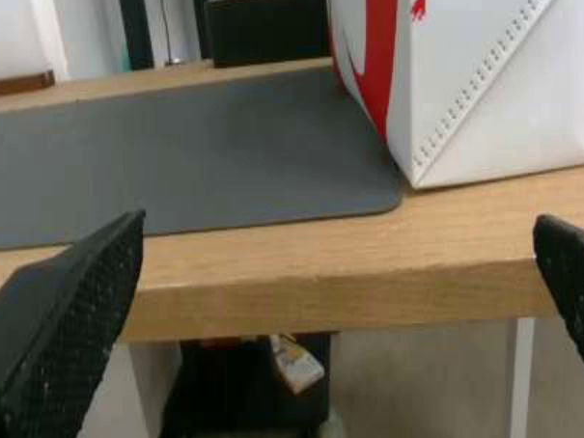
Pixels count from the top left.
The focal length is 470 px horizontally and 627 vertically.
measured distance the surface at (449, 361) to the surface at (381, 315) (centimeters): 130.5
measured distance the surface at (575, 399) to the surface at (582, 168) (centimeters): 117.8
range to the surface at (575, 399) (centimeters): 122.3
the surface at (364, 54) depth from viewpoint (centimeters): 31.1
depth reading for the surface at (449, 361) (centimeters): 140.8
